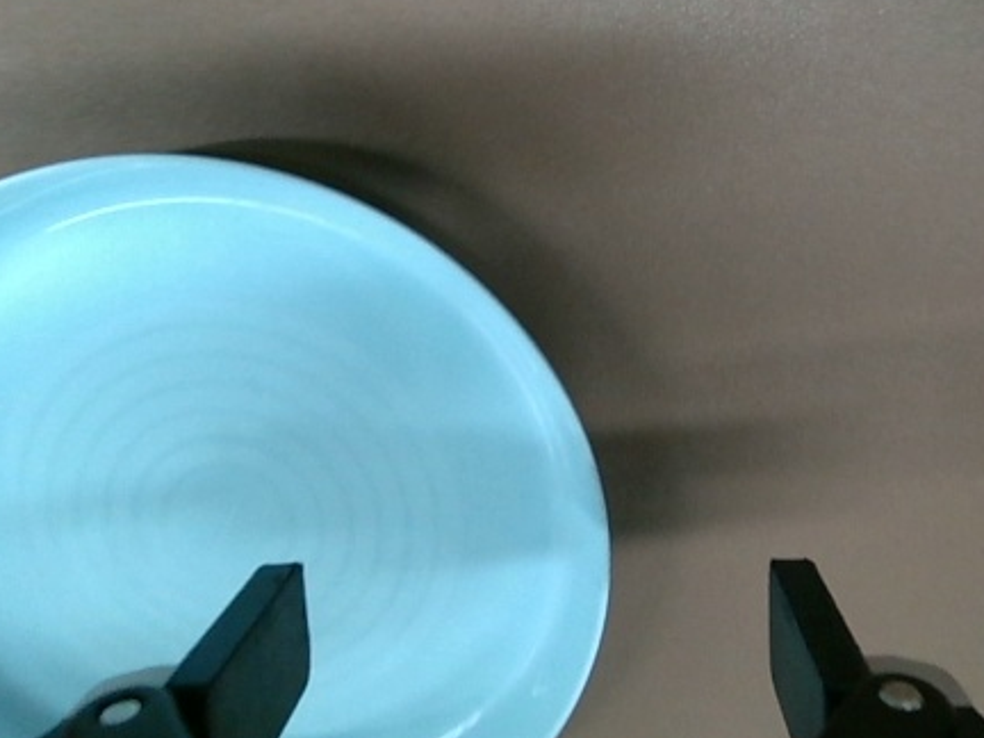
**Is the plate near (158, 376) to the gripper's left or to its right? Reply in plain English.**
To reach the plate near (158, 376), the hand has to go left.

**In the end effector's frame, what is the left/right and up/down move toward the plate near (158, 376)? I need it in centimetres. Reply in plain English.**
The sideways and vertical offset from the gripper's axis to the plate near (158, 376) is 9.2 cm left and 2.8 cm up.

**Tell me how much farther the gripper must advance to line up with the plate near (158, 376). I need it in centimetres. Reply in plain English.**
The gripper's remaining advance to be level with the plate near (158, 376) is 4.7 cm.

